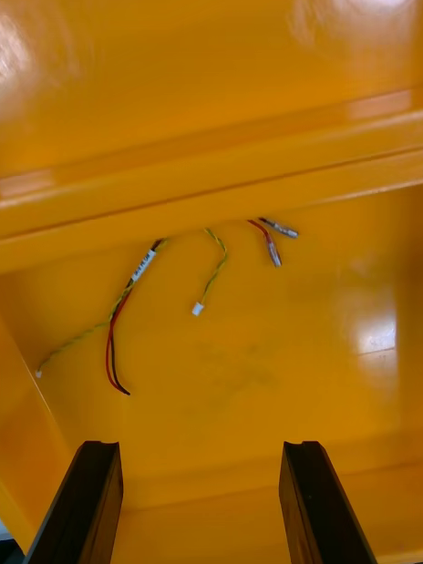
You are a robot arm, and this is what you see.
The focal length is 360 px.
nearer the camera? pixel (102,395) or pixel (127,53)
Pixel (127,53)
Please tell me the depth of pixel (392,306) as seen from the camera. (Unit: cm)
25.4 cm
Tell which is farther away: pixel (244,16) or pixel (179,313).
Pixel (179,313)
please estimate depth for pixel (182,295)
(Unit: cm)
23.9 cm
Quick one: depth of pixel (404,302)? (Unit: cm)
25.3 cm
